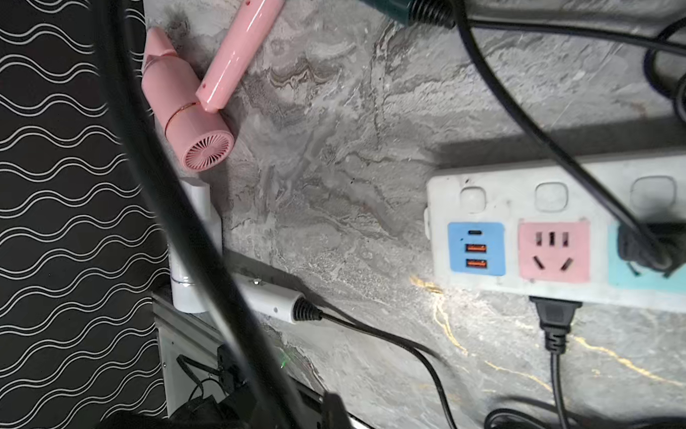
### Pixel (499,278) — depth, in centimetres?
23.7 cm, roughly.

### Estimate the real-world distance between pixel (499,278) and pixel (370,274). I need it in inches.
4.6 in or so.

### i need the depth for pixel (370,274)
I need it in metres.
0.323 m, roughly.

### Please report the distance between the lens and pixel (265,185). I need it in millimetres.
376 mm or so.

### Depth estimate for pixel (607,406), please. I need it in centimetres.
Approximately 24.5 cm.

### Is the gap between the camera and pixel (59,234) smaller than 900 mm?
Yes.

